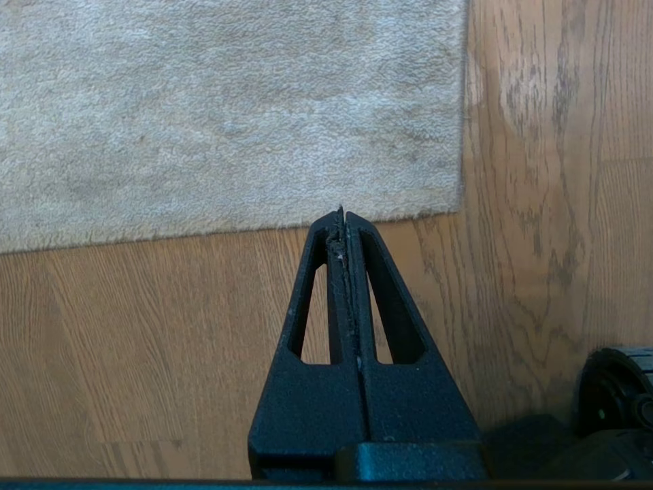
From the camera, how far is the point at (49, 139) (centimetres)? about 46.8 centimetres
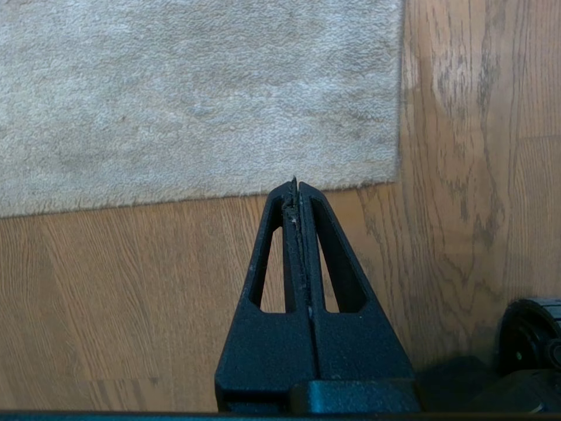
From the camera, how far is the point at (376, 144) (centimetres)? about 47.4 centimetres
